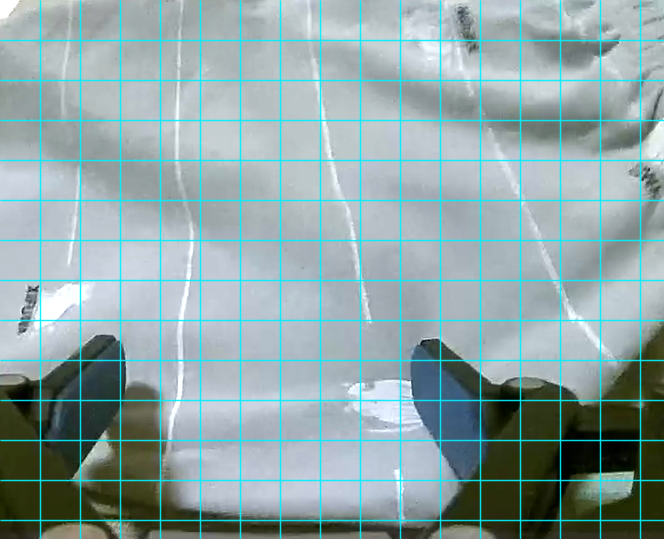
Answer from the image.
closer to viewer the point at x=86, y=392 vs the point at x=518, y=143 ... the point at x=86, y=392
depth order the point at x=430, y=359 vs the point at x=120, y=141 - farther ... the point at x=120, y=141
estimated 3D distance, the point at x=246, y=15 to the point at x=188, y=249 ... 9.0 centimetres
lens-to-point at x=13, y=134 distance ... 21.5 centimetres
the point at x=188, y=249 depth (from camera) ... 19.6 centimetres
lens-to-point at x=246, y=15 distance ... 22.3 centimetres
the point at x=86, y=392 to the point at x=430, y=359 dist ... 6.4 centimetres
